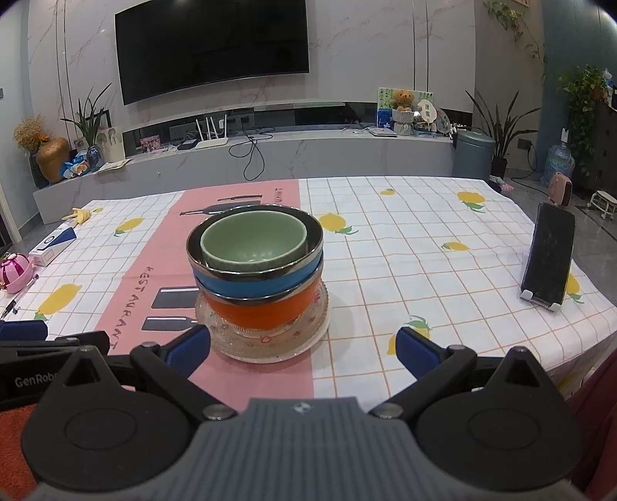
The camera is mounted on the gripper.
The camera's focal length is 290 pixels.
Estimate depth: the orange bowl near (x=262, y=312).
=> 24.2cm or so.
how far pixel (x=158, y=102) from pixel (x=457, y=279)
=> Roughly 196.5cm in a straight line.
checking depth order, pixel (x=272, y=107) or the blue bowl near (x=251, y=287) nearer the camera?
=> Looks like the blue bowl near (x=251, y=287).
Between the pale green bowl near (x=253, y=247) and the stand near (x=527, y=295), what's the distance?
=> It's about 36.0cm.
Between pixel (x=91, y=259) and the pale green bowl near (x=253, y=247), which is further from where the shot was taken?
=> Pixel (x=91, y=259) is the more distant one.
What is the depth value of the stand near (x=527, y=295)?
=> Somewhere near 30.5cm.
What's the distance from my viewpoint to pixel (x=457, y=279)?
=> 36.8cm.
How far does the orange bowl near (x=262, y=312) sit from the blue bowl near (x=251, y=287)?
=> The distance is about 3.0cm.
